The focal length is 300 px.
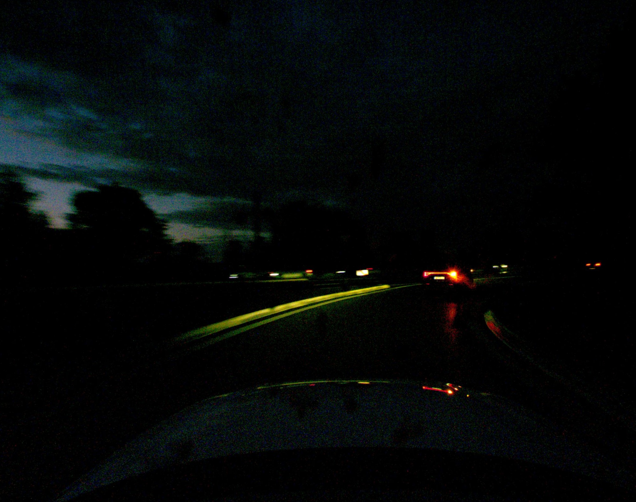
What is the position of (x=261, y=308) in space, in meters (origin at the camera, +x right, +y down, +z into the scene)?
(-1.72, 1.82, 9.61)

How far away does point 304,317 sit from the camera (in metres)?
8.87

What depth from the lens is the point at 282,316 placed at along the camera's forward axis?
9.01 metres

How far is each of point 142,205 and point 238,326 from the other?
3981 cm

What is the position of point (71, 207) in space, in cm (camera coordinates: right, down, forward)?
(-2822, -481, 3817)

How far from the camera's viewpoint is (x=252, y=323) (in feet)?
25.9

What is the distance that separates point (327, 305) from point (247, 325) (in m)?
4.06

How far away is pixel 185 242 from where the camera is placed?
51.5 metres

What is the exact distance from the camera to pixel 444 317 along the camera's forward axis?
8.51 m

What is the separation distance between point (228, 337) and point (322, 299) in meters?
6.54

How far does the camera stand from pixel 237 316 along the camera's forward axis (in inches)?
328

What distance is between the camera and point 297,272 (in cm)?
3284

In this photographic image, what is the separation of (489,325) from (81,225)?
4530 cm

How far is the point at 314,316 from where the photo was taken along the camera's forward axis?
29.6ft

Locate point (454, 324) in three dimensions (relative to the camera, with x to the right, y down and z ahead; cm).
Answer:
(356, 190, 749)

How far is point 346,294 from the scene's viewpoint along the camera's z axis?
48.0 feet
